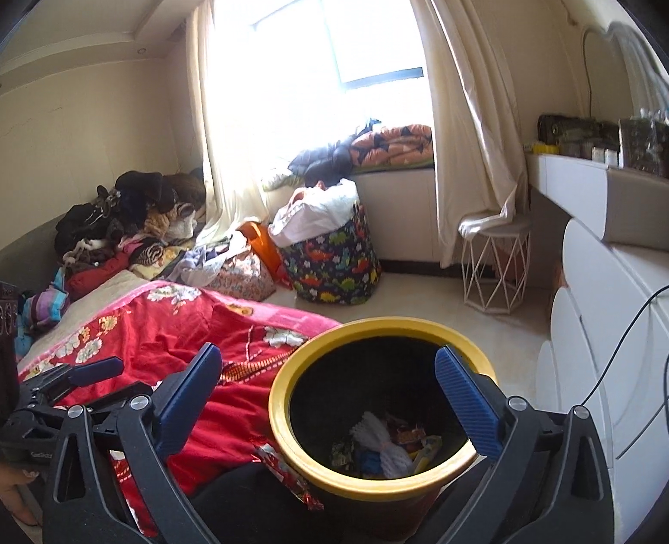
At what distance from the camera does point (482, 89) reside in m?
0.795

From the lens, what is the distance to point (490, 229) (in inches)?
38.11

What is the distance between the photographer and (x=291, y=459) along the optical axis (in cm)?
20.4

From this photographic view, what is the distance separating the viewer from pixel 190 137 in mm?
2120

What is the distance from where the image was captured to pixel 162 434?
0.061 meters

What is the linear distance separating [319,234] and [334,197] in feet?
0.691

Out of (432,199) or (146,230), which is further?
(146,230)

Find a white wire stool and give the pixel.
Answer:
[497, 266]

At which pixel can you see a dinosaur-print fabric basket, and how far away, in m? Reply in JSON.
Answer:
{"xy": [334, 266], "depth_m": 1.339}

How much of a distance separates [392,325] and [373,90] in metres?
2.187

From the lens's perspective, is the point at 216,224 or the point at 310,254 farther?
the point at 216,224

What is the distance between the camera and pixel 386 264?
1684 mm

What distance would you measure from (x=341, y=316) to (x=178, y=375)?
51.94 inches

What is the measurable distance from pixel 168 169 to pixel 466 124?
2.753m

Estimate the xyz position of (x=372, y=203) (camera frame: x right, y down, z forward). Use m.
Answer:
(0.229, -0.410, 1.543)

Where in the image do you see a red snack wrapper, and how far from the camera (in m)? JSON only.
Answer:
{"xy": [287, 472], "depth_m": 0.206}

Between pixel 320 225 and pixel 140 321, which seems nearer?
pixel 140 321

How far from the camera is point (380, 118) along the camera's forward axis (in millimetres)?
1468

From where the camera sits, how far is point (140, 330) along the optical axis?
1.698 ft

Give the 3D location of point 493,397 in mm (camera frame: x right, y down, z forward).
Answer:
(57, 45, 75)

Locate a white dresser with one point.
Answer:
(610, 335)
